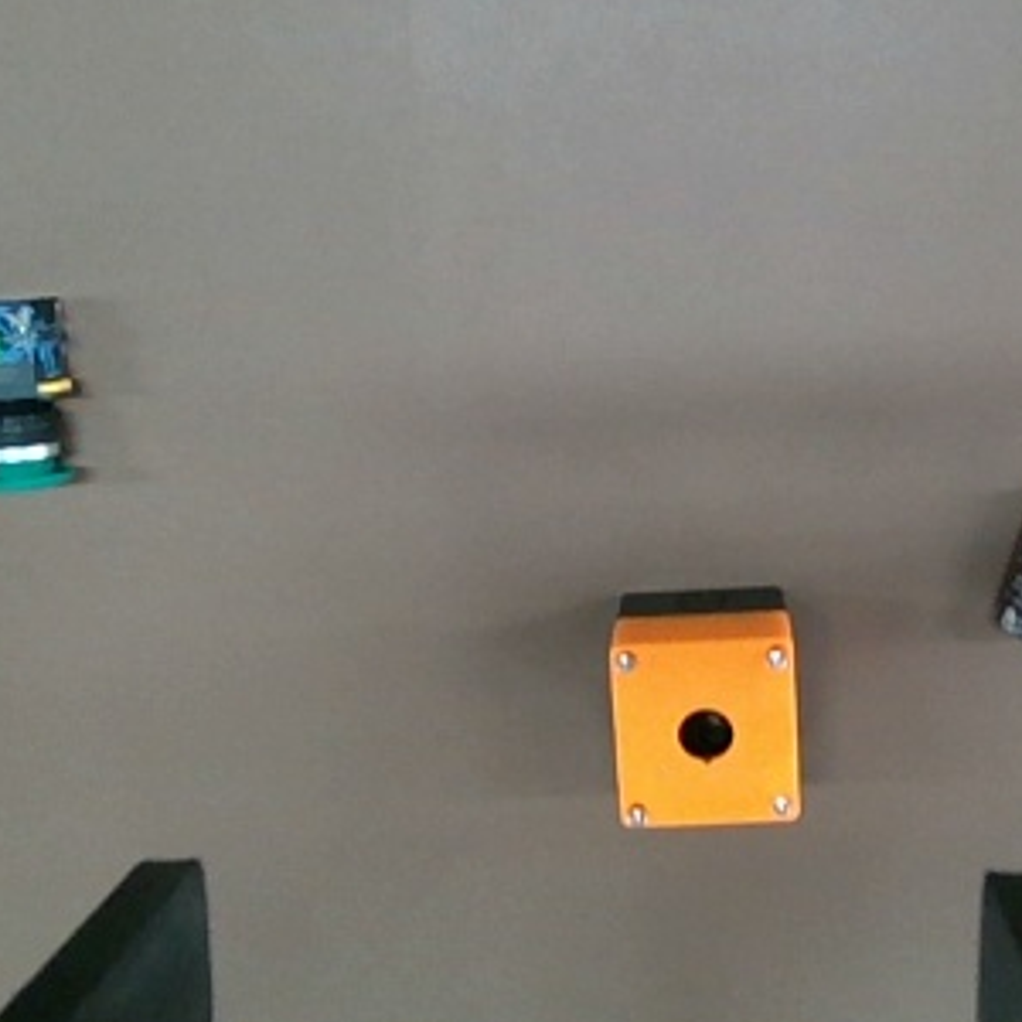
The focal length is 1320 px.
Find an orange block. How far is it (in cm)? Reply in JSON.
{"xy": [703, 659], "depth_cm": 51.7}
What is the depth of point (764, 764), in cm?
52.6
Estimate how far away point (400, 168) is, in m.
0.533
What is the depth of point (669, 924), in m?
0.608
